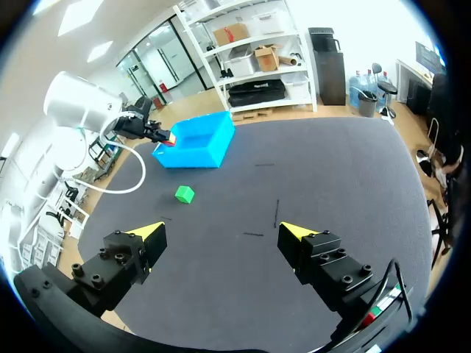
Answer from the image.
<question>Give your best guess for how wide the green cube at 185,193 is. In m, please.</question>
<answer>0.045</answer>
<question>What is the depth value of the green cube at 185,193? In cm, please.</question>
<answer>35.2</answer>
